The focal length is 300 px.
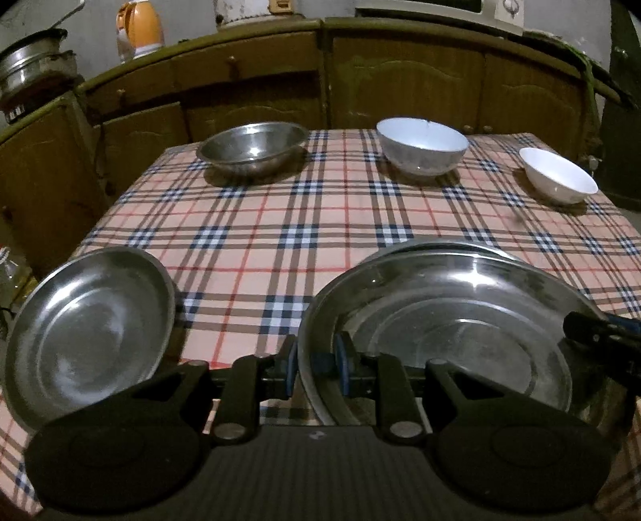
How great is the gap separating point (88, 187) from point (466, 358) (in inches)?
43.54

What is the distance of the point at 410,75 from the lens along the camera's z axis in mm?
551

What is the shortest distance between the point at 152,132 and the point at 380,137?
0.678 meters

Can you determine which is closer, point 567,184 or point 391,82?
point 567,184

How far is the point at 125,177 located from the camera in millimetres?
784

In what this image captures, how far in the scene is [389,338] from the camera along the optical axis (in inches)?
7.58

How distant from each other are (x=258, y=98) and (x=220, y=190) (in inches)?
15.63

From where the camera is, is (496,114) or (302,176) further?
(496,114)

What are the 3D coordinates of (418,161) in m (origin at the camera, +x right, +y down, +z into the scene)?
(0.120, -0.136, 0.331)

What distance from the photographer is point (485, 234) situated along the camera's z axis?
0.968 ft

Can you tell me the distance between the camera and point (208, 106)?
641 millimetres

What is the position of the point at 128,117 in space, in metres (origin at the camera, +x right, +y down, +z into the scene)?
(-0.546, -0.449, 0.642)

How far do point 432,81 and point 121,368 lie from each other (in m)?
0.759

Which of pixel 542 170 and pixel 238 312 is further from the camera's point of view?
pixel 542 170

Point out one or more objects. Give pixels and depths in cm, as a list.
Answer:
- checked tablecloth [289, 224]: 31.9 cm
- steel bowl [252, 148]: 43.9 cm

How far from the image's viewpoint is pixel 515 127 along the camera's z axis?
0.579 metres

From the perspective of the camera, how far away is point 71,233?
0.779 metres

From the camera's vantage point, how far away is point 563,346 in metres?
0.161
